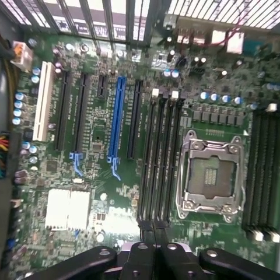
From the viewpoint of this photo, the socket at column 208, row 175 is 26.7 cm away.
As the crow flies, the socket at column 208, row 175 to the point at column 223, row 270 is 18.9 cm.
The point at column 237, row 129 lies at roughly 27.2 cm from the camera.
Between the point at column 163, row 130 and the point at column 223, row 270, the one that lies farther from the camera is the point at column 163, row 130.
